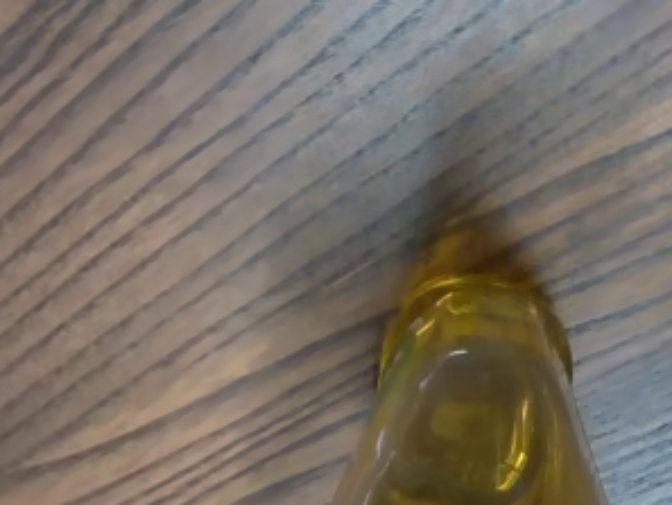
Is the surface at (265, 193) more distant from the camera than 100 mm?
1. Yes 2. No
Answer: 1. Yes
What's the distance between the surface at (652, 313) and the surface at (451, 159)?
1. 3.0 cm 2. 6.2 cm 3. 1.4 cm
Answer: 2. 6.2 cm
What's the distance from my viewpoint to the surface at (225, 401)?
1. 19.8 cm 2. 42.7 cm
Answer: 1. 19.8 cm
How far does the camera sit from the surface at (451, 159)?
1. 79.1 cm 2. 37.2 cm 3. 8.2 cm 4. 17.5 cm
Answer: 4. 17.5 cm
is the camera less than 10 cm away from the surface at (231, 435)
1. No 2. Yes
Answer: 1. No
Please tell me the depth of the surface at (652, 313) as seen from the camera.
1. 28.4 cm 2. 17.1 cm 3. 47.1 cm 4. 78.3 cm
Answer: 2. 17.1 cm
